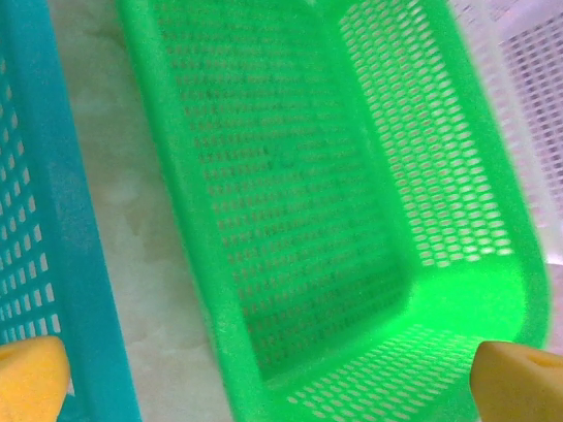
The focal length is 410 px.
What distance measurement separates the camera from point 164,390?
227mm

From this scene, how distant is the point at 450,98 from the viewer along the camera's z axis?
323mm

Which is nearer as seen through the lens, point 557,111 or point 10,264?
point 10,264

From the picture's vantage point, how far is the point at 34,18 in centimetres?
13.5

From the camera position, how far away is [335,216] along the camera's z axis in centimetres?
32.6

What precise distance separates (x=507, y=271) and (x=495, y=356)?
0.25 meters

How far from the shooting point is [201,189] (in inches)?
6.45

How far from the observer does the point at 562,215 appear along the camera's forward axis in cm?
51.5

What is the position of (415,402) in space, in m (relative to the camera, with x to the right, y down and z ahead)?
(0.074, 0.105, 0.224)

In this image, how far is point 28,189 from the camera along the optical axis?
0.14 metres

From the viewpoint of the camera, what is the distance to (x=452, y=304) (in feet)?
1.09

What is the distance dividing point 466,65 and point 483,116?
4.2 cm

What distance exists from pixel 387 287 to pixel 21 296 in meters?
0.27

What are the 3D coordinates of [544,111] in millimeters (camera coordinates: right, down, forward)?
(335, -126, 525)

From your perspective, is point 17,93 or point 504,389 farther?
point 17,93

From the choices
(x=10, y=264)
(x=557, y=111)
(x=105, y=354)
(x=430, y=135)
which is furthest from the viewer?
(x=557, y=111)

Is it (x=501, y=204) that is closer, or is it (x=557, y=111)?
(x=501, y=204)

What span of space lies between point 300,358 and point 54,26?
0.875 feet

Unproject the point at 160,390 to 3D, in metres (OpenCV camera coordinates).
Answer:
(-0.068, 0.101, 0.226)

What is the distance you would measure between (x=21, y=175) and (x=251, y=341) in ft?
0.56

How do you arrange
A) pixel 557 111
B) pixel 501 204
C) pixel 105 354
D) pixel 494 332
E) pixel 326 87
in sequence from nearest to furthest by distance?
1. pixel 105 354
2. pixel 494 332
3. pixel 501 204
4. pixel 326 87
5. pixel 557 111

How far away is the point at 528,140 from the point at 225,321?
0.29 metres

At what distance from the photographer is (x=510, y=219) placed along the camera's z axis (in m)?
0.31
